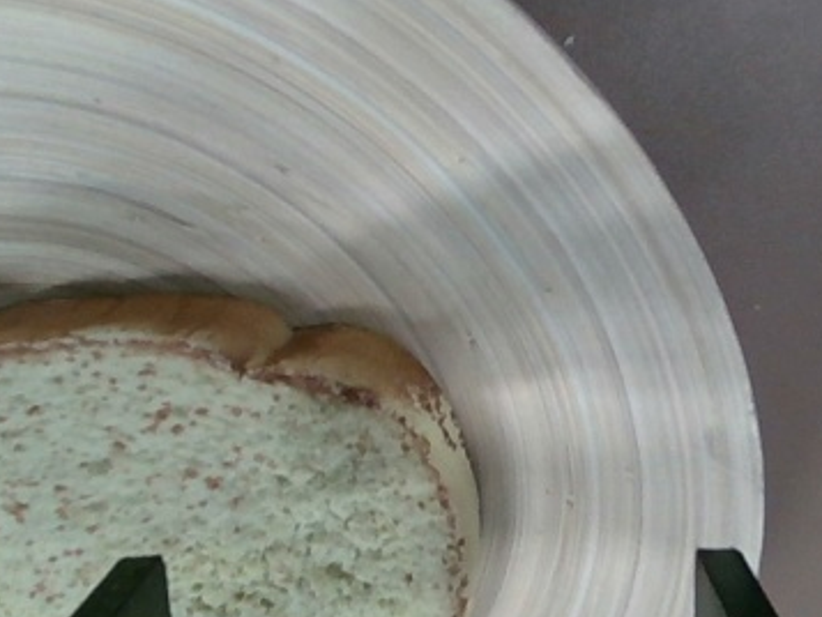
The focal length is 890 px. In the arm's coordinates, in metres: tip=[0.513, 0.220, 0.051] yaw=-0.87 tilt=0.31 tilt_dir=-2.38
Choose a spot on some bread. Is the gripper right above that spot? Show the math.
Bread: at (95, 539)
Going straight down, the gripper lands at: (435, 492)
Gap right in the image ~ -0.072 m
Gap up in the image ~ -0.011 m
Image right, in the arm's axes = (cos(yaw), sin(yaw)) = (cos(-0.87), sin(-0.87)) = (0.645, -0.764)
Image up, in the arm's axes = (-sin(yaw), cos(yaw)) = (0.764, 0.645)
Move = gap right * image right + gap up * image up = -0.072 * (0.645, -0.764) + (-0.011) * (0.764, 0.645) = (-0.055, 0.048) m
Goal = tip + move = (0.513, 0.220) + (-0.055, 0.048) = (0.458, 0.268) m
Length of the move = sqrt((-0.055)**2 + 0.048**2) = 0.073 m
Lined up (within 0.02 m)? 0.073 >= 0.02, so no
